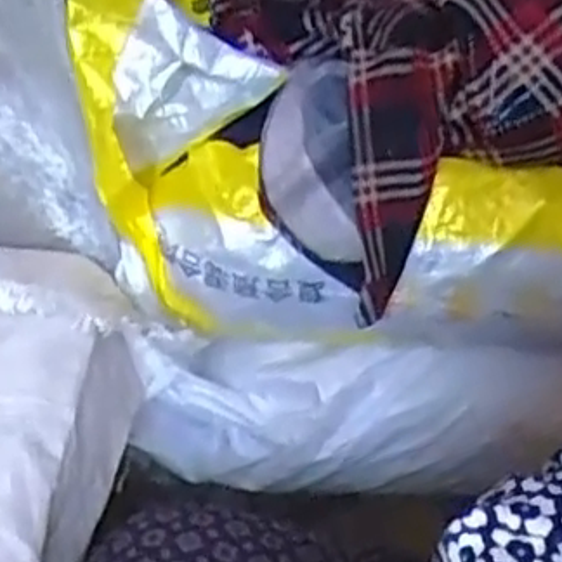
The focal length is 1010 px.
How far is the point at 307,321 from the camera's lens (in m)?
0.60

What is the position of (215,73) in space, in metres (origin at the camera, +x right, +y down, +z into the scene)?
(-0.036, -0.115, 0.555)

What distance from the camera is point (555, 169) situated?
576mm

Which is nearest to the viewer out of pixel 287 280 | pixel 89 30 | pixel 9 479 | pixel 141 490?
pixel 9 479

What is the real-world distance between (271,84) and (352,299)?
13.3 cm

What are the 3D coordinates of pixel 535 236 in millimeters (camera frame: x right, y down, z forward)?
(147, -26, 582)

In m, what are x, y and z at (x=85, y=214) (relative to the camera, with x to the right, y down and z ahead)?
(-0.119, -0.041, 0.614)

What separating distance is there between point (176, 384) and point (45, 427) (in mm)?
166

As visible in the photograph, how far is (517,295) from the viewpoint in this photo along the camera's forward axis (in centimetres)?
57.8

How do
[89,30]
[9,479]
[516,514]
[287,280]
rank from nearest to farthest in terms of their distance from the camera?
[516,514] < [9,479] < [89,30] < [287,280]

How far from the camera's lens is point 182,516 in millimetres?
470

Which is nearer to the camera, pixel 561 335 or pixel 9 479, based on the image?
pixel 9 479

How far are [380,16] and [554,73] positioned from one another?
0.338 ft

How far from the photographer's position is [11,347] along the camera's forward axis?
0.54m

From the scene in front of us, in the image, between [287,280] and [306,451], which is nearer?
[287,280]

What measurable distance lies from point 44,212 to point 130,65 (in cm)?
12.0

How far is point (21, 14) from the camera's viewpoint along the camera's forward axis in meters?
0.53

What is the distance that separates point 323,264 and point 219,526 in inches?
6.75

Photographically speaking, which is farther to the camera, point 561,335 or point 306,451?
point 306,451

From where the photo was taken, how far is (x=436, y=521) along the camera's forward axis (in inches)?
29.51

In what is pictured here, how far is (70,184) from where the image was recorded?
0.60 metres

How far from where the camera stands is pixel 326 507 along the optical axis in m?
0.75
